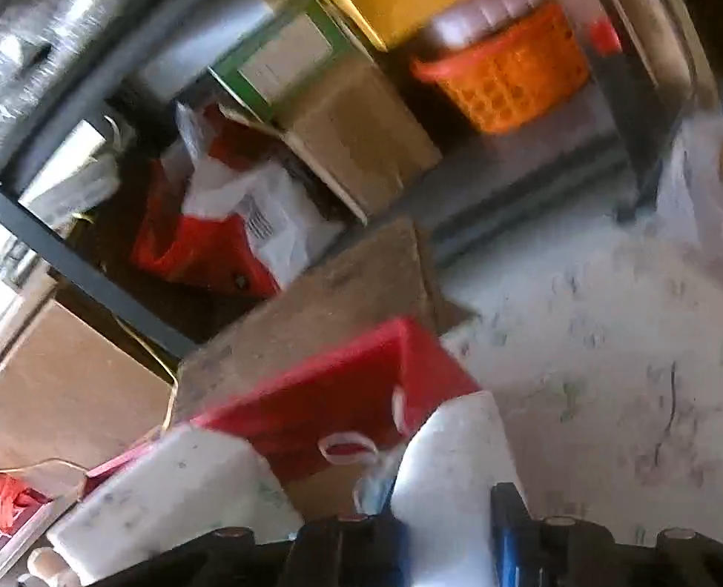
Depth comparison between the white sponge block at (457, 481) and the point at (351, 316): which is farther?
the point at (351, 316)
closest to cam between the point at (535, 385) and the point at (26, 502)?
the point at (535, 385)
need distance the white sponge block at (457, 481) to the point at (532, 253)
Roughly is fine.
approx. 540 millimetres
What's the camera's distance to the point at (532, 253)? Roughly is fine.
approx. 610 millimetres
Could you estimate how much farther the point at (288, 280) is from the camera than the point at (294, 424)? Roughly is fine.
approx. 403 millimetres
What is the depth value of the point at (172, 509)? Roughly is fine.
approx. 206 millimetres
Could you tell me how far apart the point at (294, 424) and the point at (288, 280) really are? Roughly is fine.
approx. 415 millimetres
